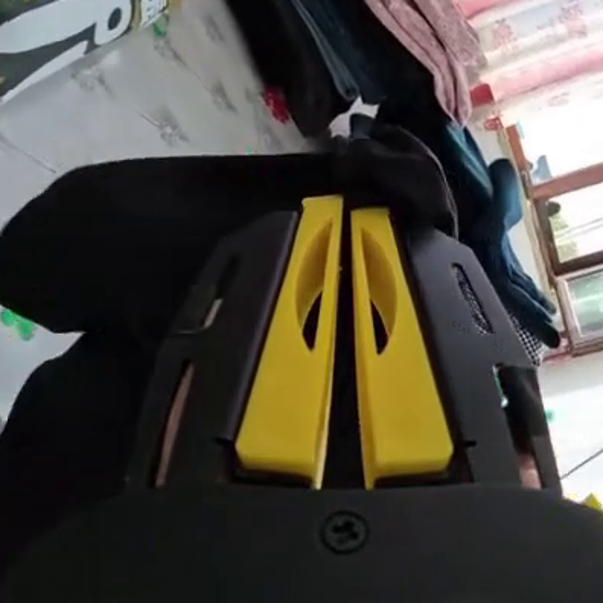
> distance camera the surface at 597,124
Estimated at 174 cm.
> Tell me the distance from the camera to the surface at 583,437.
Approximately 192 cm.
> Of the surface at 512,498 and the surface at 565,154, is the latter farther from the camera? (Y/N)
Y.
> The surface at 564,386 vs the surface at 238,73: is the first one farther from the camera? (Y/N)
Y.
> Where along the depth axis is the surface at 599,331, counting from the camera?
Looks like 209 cm.
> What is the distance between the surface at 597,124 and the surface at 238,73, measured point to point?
It's about 208 cm.
